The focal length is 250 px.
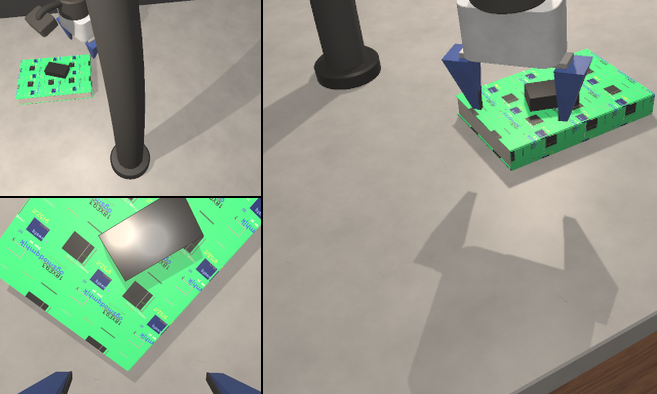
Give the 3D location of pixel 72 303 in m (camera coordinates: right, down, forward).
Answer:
(-0.041, 0.005, 0.180)

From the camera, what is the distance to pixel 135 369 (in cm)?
22.5

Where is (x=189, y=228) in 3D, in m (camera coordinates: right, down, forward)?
(0.036, -0.041, 0.156)

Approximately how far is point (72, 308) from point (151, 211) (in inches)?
3.37

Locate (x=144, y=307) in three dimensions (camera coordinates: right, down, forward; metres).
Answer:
(0.010, 0.008, 0.184)

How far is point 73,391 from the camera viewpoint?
22.7cm

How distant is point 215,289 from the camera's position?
0.213 meters

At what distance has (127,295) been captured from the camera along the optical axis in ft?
0.596

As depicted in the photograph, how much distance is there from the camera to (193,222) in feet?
0.510

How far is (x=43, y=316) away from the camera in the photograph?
0.209 meters

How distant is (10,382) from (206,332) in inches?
7.01

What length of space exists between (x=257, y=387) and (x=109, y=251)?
19.1cm

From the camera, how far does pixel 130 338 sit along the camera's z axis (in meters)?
0.189

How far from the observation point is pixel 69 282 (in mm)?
177

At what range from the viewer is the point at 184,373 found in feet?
0.752

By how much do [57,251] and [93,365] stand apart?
106mm
